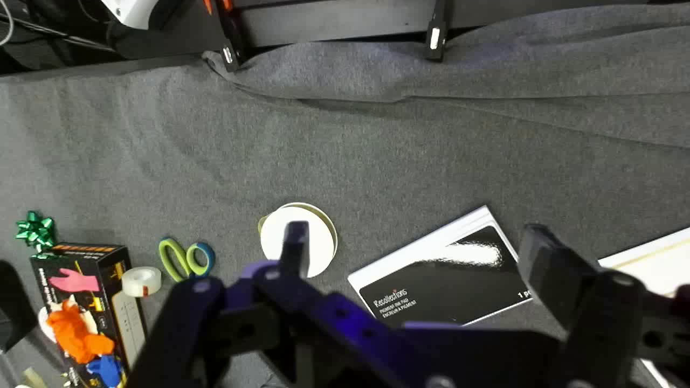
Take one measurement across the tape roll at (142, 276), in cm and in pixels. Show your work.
Physical span ≈ 4.4 cm
Edge pixels: (141, 267), (141, 296)
Span in the image = 296 - 267 = 29 px
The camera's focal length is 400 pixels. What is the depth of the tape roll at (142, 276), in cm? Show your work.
Depth = focal length * physical span / span in the image = 400 * 4.4 / 29 = 60.7 cm
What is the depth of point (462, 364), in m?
0.083
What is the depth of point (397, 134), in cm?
45.8
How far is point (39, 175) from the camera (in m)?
0.618
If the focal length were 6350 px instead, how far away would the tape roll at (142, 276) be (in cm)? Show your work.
Depth = focal length * physical span / span in the image = 6350 * 4.4 / 29 = 963.4 cm
